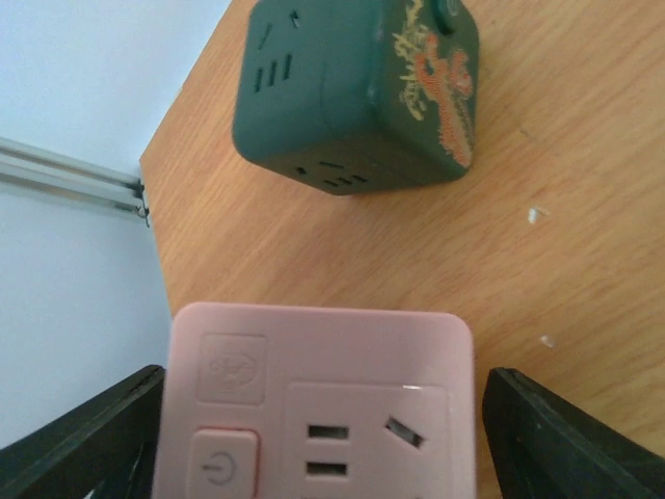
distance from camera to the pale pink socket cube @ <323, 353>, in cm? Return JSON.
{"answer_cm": 7.2}
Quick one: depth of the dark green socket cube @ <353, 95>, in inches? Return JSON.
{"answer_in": 3.7}
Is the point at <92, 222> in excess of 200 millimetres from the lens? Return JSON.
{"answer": true}
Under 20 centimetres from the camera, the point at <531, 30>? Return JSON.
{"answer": true}
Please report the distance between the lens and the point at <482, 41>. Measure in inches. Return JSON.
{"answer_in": 5.4}
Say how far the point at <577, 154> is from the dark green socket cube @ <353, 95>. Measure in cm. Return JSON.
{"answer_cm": 6.5}
